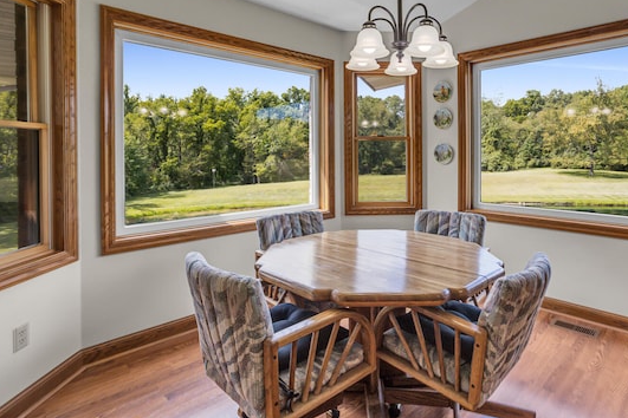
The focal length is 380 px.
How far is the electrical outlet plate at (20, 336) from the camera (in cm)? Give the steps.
Opposite edges: (20, 325), (20, 350)
Actual size ≈ 12.7 cm
Size in the image = 350 - 325 = 25 px
Distance from the camera = focal length × actual size / size in the image = 380 × 12.7 / 25 = 193.0 cm
